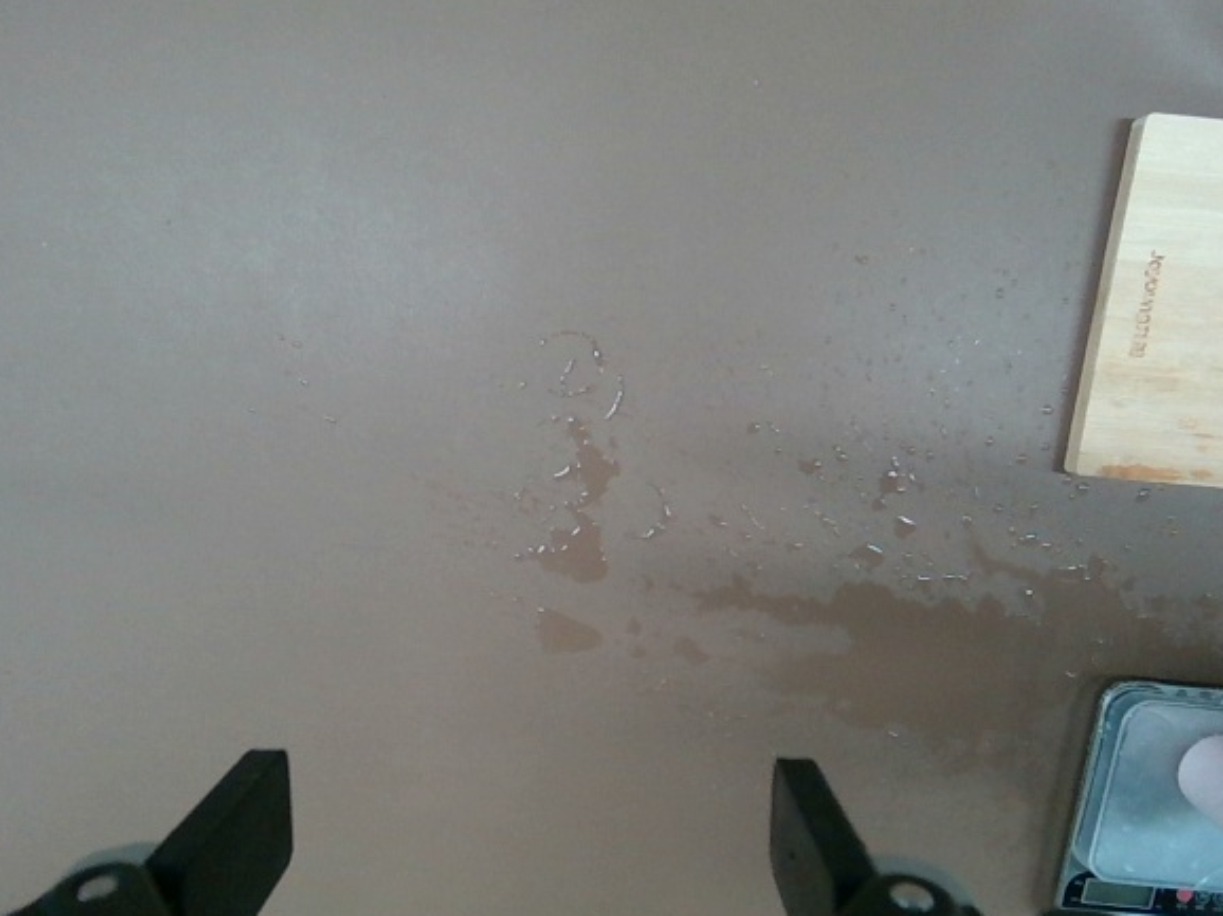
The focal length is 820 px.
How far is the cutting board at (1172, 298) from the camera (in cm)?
54.1
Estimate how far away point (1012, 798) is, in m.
0.631
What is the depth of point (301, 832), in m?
0.634
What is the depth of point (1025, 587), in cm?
60.0
